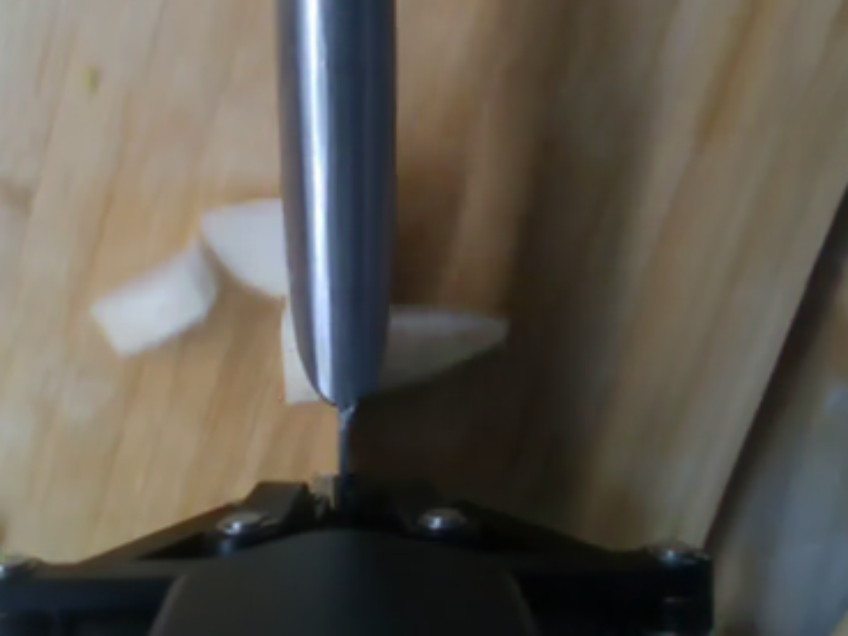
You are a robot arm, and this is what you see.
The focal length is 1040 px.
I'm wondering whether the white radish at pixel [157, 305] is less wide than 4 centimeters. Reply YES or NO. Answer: YES
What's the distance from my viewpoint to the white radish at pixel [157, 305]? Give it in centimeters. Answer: 25.5 centimeters
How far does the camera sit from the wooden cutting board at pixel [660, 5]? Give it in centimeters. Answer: 25.8 centimeters
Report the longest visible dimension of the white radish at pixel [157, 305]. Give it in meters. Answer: 0.032 meters
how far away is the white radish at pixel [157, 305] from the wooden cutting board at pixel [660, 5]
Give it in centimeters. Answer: 14.4 centimeters
